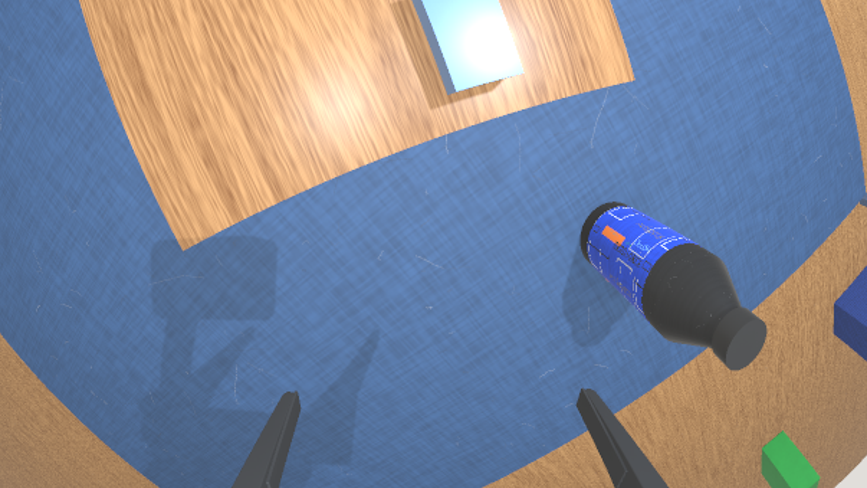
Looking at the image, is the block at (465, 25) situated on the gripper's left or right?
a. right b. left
a
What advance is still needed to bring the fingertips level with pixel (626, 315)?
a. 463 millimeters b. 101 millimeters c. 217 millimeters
c
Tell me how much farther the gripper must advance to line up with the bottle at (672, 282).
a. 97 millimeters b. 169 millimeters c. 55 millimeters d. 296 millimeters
a
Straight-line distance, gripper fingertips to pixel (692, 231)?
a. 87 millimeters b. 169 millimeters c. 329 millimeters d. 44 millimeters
c
